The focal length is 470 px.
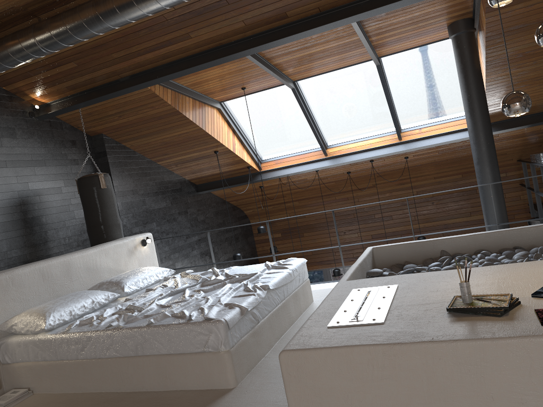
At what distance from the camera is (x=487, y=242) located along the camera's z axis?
4.24 m

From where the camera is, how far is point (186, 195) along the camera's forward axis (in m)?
8.96

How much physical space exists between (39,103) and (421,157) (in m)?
6.31

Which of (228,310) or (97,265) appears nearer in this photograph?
(228,310)

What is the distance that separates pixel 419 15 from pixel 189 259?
5582 millimetres

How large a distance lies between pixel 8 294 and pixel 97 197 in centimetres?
232

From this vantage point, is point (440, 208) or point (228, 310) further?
point (440, 208)

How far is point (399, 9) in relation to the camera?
5311 mm

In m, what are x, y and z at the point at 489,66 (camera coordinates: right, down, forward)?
(2.73, -1.71, 5.89)

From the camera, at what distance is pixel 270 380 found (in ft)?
9.47

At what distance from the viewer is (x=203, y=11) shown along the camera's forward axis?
15.4ft

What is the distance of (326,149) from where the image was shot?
8458 mm

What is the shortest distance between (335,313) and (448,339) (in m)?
0.79

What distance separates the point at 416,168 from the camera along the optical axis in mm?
9138

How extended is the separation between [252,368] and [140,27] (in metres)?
3.62

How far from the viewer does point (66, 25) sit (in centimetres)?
438

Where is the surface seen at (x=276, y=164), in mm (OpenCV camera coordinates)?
(84, -722, 8806)

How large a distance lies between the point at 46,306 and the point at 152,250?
1922 millimetres

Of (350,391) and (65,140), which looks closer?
(350,391)

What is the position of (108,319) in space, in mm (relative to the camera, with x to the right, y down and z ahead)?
(-1195, 863, 3457)

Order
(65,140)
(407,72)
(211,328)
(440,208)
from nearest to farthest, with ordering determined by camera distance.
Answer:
1. (211,328)
2. (65,140)
3. (407,72)
4. (440,208)

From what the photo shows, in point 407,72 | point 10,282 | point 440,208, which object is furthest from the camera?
point 440,208

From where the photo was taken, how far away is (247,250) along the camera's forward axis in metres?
11.0
